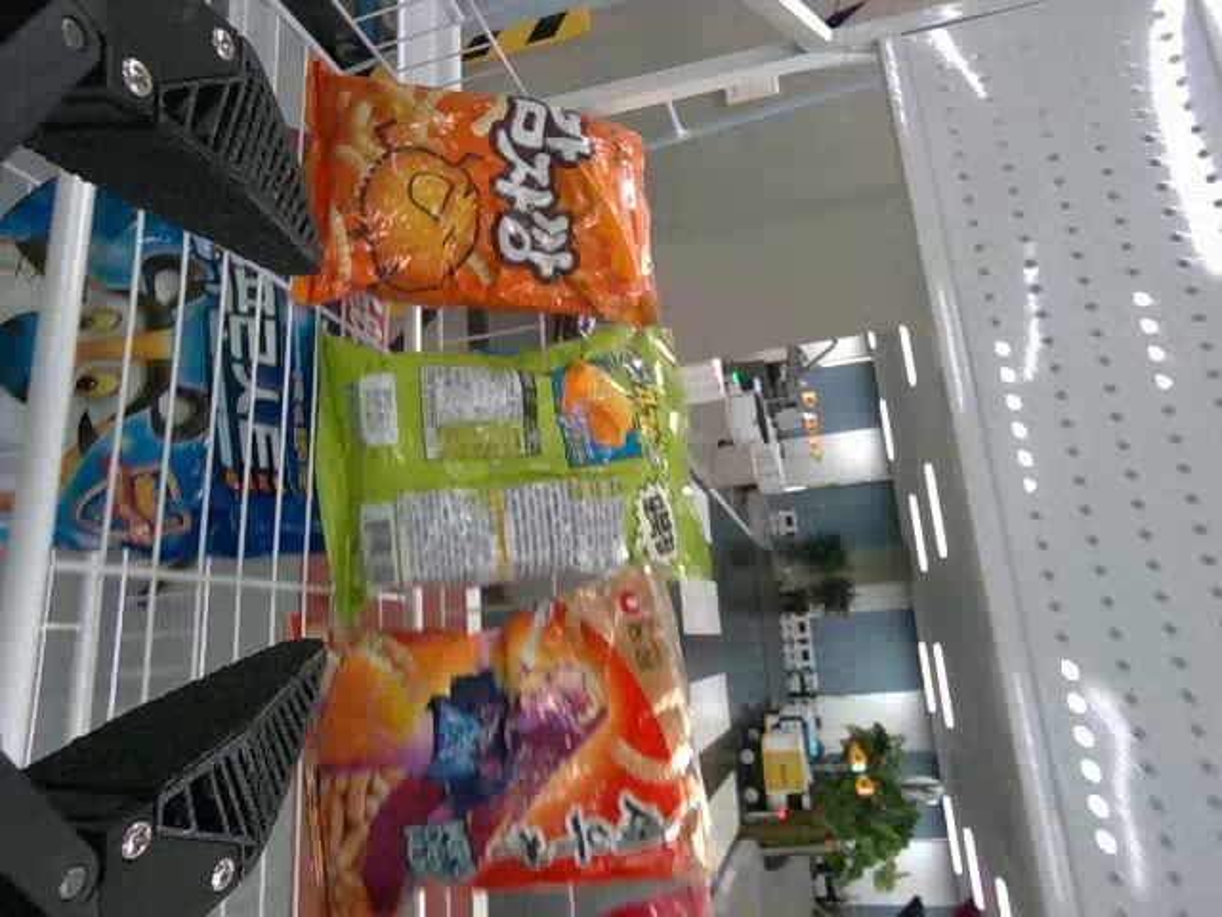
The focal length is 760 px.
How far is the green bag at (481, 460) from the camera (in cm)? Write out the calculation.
Real size ~ 22.1 cm
Edge pixels: (317, 481), (687, 435)
Size in pixels = sqrt((687 - 317)**2 + (481 - 435)**2) = 373 px
Distance = focal length * real size / size in pixels = 760 * 22.1 / 373 = 45.0 cm
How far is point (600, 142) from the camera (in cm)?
48.6
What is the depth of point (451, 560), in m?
0.405
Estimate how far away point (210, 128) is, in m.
0.119
